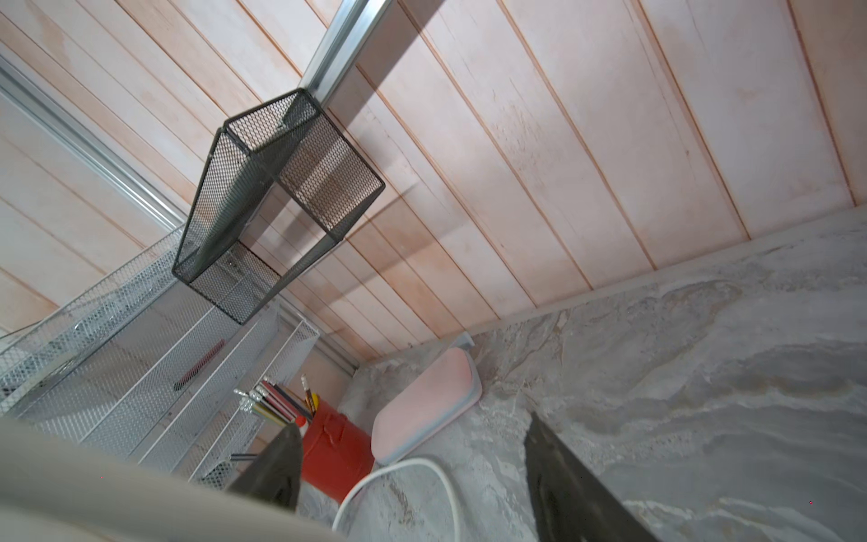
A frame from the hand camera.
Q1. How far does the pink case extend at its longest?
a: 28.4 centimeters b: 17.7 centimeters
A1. b

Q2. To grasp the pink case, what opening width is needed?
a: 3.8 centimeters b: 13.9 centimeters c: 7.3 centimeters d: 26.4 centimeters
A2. c

